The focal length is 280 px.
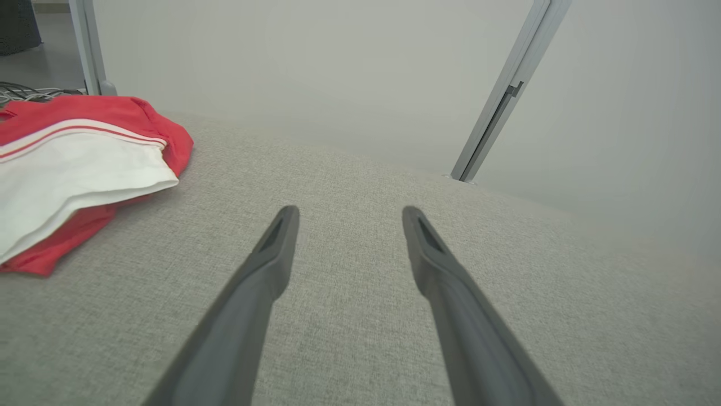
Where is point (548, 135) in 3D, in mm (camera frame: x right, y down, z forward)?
(459, -144, 665)

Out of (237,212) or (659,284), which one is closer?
(237,212)

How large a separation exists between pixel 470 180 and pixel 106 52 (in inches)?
40.37

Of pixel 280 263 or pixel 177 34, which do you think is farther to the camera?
pixel 177 34

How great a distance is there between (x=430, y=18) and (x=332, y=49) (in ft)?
0.711

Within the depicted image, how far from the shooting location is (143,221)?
0.220 meters

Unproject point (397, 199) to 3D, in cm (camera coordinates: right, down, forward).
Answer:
(4.4, 0.6, 32.9)

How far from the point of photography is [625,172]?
2.231ft

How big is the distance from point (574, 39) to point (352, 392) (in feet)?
2.436

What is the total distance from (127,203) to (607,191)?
3.226ft

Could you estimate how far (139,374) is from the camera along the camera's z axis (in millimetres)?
142

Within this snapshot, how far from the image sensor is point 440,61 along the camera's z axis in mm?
606

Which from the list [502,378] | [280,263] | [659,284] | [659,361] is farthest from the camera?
[659,284]

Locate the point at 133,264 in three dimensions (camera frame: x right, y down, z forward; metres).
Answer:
(-0.160, 0.049, 0.190)

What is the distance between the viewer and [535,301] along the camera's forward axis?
0.241 metres

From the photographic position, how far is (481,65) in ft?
1.975

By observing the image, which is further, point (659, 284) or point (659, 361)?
point (659, 284)

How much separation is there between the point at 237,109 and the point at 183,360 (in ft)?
2.531

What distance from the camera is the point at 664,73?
0.555 meters

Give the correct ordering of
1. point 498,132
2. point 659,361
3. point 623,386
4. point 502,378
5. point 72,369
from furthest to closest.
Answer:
point 498,132 → point 659,361 → point 623,386 → point 72,369 → point 502,378

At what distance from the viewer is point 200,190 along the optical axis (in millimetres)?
264

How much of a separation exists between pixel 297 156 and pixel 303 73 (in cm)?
37.2

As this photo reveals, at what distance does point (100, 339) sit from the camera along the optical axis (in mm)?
150
